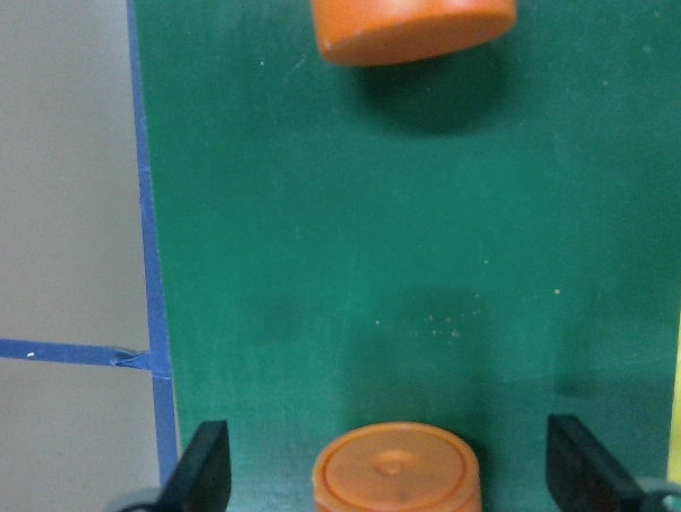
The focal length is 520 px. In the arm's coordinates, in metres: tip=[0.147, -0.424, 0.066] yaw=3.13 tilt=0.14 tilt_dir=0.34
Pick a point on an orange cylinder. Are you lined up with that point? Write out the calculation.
Orange cylinder: pixel (374, 17)
Going straight down, the gripper lands at: (385, 433)
Offset right in the picture ~ 0.001 m
Offset up in the picture ~ 0.111 m
Picture right, in the arm's axes = (cos(yaw), sin(yaw)) = (cos(3.13), sin(3.13)) = (-1.000, 0.012)
Picture up, in the arm's axes = (-sin(yaw), cos(yaw)) = (-0.012, -1.000)
Move = offset right * picture right + offset up * picture up = 0.001 * (-1.000, 0.012) + 0.111 * (-0.012, -1.000) = (-0.002, -0.111) m
New position = tip + move = (0.147, -0.424) + (-0.002, -0.111) = (0.145, -0.535) m
Length of the move = sqrt((-0.002)**2 + (-0.111)**2) = 0.111 m
Lined up (within 0.02 m)? 0.111 >= 0.02, so no
